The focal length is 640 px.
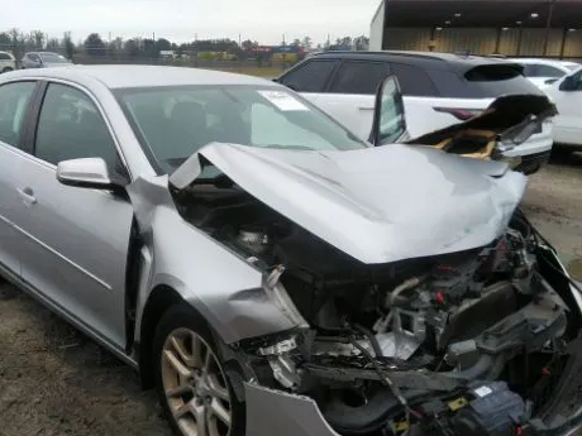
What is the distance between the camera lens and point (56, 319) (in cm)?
408

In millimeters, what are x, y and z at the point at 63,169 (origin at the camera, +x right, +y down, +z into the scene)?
(-1030, -219, 2861)

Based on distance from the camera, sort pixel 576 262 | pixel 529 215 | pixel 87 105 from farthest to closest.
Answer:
pixel 529 215
pixel 576 262
pixel 87 105

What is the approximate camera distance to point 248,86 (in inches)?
154

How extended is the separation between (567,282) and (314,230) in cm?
143

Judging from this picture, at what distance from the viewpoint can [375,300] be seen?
250 cm

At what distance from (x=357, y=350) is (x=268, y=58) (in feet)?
115

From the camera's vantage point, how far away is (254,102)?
12.3 ft

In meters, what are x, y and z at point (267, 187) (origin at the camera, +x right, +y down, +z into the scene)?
(-0.09, -0.11, 2.43)

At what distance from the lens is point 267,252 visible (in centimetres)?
253

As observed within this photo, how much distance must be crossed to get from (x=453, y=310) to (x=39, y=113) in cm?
259

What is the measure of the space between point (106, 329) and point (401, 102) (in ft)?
7.94

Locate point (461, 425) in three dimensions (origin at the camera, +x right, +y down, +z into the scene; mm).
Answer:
(523, 640, 1993)

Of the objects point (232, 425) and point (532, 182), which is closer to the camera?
point (232, 425)

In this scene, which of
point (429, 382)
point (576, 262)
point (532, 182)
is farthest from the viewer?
point (532, 182)

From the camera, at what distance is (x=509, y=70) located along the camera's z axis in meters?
7.31

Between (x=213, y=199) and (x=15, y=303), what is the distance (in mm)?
2319

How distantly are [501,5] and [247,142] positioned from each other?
95.0 feet

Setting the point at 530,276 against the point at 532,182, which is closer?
the point at 530,276

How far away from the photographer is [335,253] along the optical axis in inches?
99.4

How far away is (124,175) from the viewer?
9.63ft

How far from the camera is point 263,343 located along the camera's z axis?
224 cm

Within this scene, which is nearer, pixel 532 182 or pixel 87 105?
pixel 87 105
